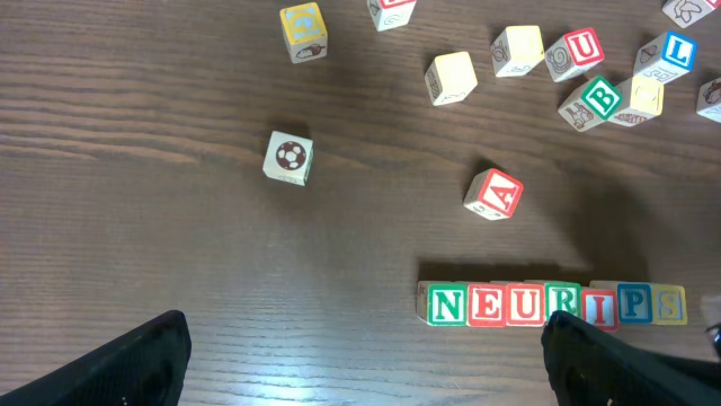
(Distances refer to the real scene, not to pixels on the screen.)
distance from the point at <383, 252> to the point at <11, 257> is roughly 0.27 metres
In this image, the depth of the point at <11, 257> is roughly 0.26 metres.
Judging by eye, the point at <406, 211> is 0.30 metres from the camera.
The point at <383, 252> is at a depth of 0.29 metres.
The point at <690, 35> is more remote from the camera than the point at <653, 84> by 0.05 metres.
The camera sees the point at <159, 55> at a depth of 0.29 metres.
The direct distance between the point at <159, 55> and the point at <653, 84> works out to 0.41 metres.
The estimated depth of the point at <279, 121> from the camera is 0.30 metres.
